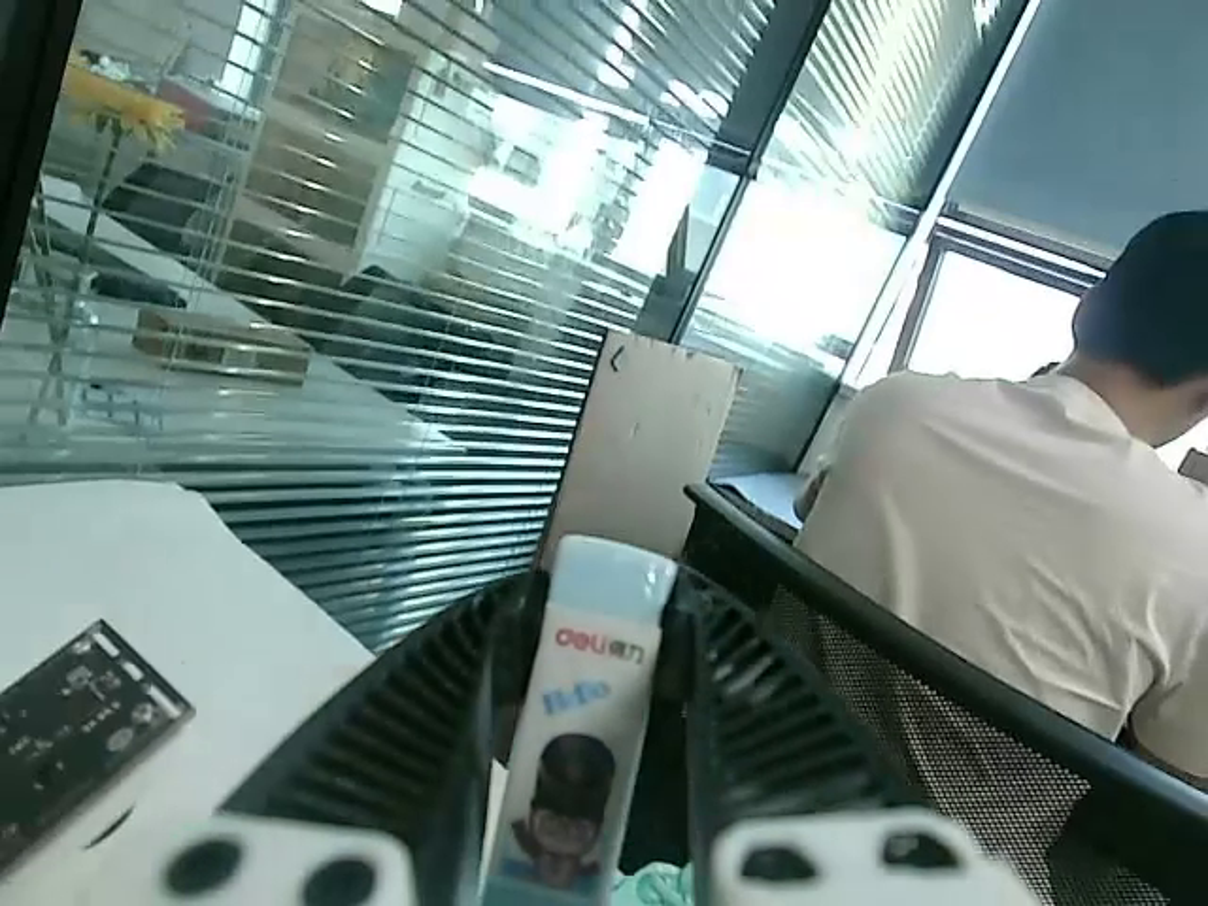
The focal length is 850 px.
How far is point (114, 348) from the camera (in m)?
0.686
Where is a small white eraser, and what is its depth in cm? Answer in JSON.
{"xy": [589, 701], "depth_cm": 12.4}
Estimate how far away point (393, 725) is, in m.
0.098
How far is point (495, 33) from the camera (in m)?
0.864
